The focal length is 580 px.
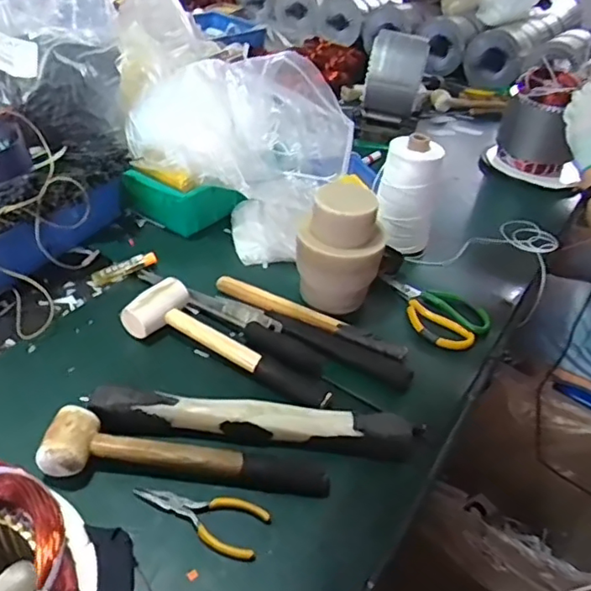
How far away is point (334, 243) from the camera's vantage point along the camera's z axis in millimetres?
743

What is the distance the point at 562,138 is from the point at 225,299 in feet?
2.598

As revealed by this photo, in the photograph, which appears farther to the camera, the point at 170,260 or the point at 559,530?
the point at 559,530

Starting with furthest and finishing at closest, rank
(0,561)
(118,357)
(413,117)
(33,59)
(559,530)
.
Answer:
(413,117) > (559,530) > (33,59) > (118,357) > (0,561)

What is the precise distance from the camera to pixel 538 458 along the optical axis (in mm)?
1138

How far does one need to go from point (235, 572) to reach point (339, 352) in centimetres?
28.3

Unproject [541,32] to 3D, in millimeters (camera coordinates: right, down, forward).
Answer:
(928, -994, 2189)

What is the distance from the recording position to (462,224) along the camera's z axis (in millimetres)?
997

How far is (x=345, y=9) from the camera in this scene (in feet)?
6.207

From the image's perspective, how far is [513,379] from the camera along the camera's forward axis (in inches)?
46.36

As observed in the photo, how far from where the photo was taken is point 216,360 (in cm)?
67.8

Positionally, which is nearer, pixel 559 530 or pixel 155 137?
pixel 155 137

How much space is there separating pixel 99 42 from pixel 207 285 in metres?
0.380

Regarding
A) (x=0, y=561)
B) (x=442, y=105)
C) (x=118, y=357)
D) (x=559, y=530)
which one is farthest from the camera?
(x=442, y=105)

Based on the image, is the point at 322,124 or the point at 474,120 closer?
the point at 322,124

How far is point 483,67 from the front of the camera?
1.804 metres

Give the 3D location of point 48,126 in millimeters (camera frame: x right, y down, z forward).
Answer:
(-343, -235, 803)

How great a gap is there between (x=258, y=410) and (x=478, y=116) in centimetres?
121.9

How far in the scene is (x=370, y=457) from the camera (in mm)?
582

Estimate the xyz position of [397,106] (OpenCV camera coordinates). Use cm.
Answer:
(22.8, -42.4, 129.7)

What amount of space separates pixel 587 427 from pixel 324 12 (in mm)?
1532

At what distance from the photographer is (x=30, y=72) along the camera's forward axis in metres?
0.780

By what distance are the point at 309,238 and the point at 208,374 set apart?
0.665 feet
